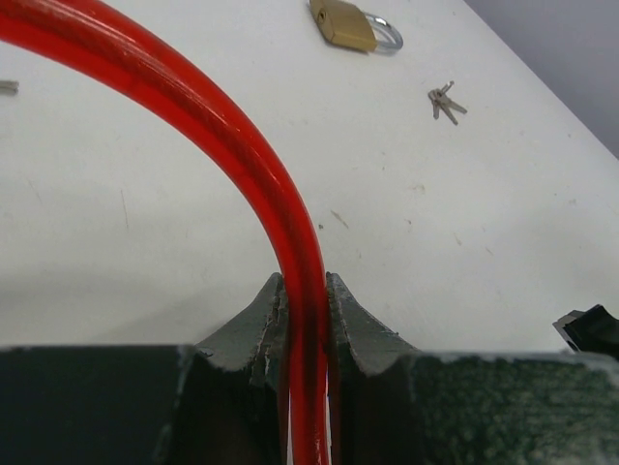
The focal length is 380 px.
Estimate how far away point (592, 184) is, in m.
0.431
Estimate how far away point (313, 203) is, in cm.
23.7
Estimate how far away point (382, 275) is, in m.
0.230
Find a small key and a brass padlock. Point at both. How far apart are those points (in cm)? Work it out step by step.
Small key: at (10, 87), depth ≈ 19.2 cm
Brass padlock: at (342, 23), depth ≈ 34.7 cm
Offset across the image ≈ 21.9 cm
Depth offset = 34.7 - 19.2 = 15.5 cm
Straight-line distance = √(offset across the image² + depth offset²) = √(21.9² + 15.5²) = 26.8 cm
